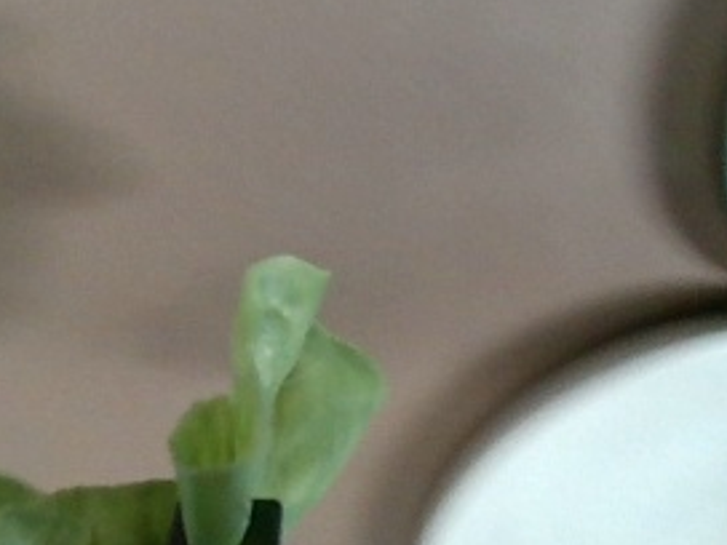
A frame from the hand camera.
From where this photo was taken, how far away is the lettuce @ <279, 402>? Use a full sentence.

The distance from the camera to the lettuce @ <279, 402> is 148 mm.

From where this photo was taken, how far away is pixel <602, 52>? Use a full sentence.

The distance from the camera to pixel <602, 52> is 276 mm.

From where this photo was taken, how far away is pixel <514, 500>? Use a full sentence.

The distance from the camera to pixel <514, 500> is 370 mm.

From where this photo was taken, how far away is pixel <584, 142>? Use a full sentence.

The distance from the camera to pixel <584, 142> is 294 mm.

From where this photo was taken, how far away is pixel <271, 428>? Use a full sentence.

The distance from the camera to pixel <271, 428> is 148 mm.

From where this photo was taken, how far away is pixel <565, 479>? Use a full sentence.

The distance from the camera to pixel <565, 479> is 372 mm.

